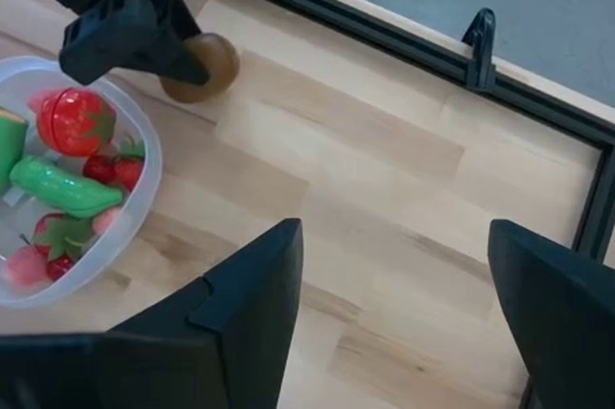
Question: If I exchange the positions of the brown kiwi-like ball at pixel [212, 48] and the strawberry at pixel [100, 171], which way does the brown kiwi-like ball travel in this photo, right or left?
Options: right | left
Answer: left

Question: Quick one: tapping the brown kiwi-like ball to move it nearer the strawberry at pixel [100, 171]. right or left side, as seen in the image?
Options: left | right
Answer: right

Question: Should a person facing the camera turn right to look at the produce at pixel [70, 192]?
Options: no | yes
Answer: yes

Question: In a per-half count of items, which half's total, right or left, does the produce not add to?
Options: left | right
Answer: right

